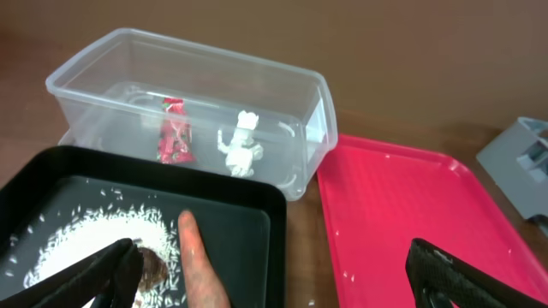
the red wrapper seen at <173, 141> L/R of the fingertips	Left.
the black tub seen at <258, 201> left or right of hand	Left.
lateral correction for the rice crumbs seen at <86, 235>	Left.
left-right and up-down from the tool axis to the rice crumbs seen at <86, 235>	Left: 0.187 m; down: 0.121 m.
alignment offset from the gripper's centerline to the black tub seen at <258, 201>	Left: 0.020 m; down: 0.131 m.
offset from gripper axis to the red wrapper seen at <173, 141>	Left: 0.114 m; down: 0.052 m.
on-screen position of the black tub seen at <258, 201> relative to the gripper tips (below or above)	Above.
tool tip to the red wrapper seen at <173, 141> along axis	0.217 m.
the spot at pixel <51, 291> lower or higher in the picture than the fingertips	Lower.
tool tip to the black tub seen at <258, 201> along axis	0.213 m.
